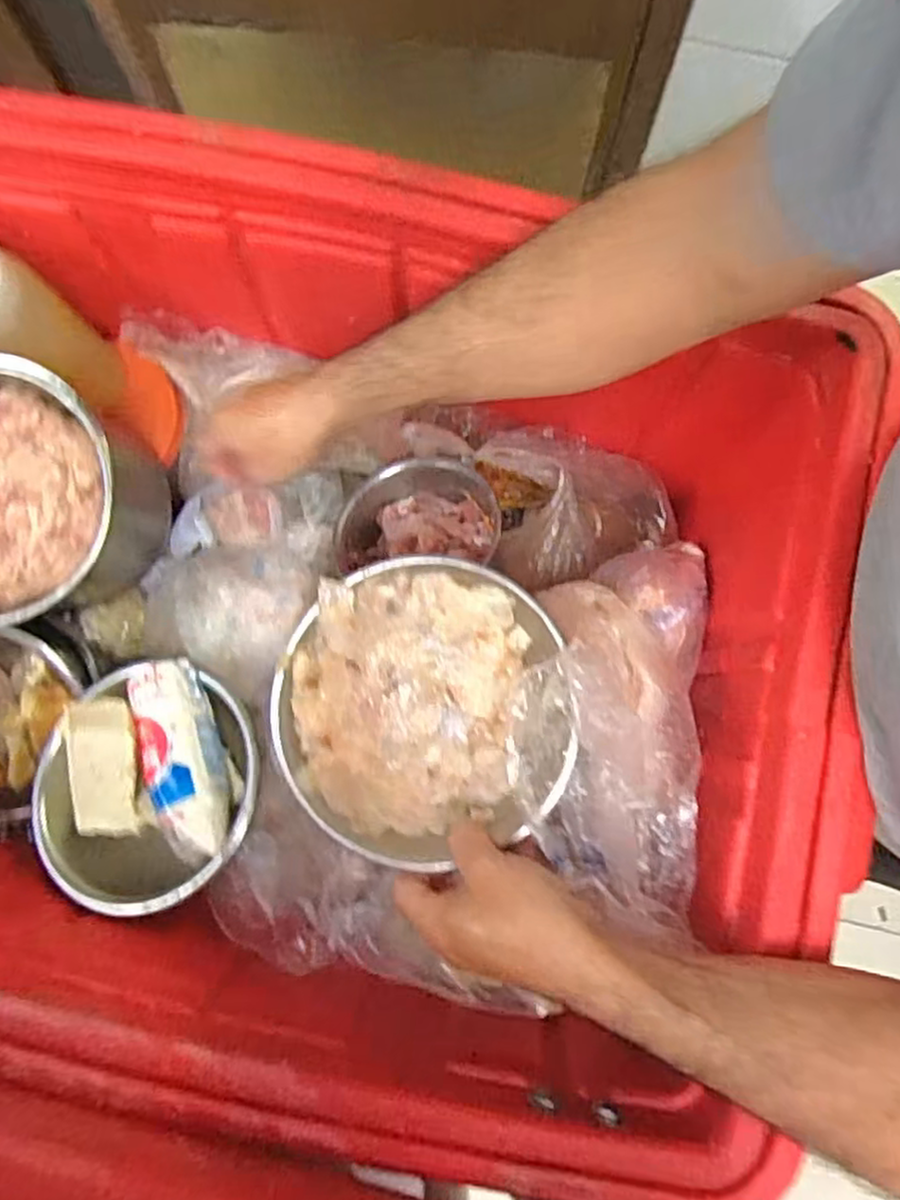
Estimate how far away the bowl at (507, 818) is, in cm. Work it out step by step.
Edge pixels: (425, 554), (425, 876)
Physical size ≈ 18.9 cm
Size in the image = 876 − 554 = 322 px
Focal length ≈ 720 px
Depth = focal length × physical size ÷ size in the image = 720 × 18.9 ÷ 322 = 42.3 cm
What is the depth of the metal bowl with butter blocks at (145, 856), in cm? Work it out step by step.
Edge pixels: (143, 661), (143, 918)
Physical size ≈ 16.6 cm
Size in the image = 918 − 661 = 257 px
Depth = focal length × physical size ÷ size in the image = 720 × 16.6 ÷ 257 = 46.5 cm
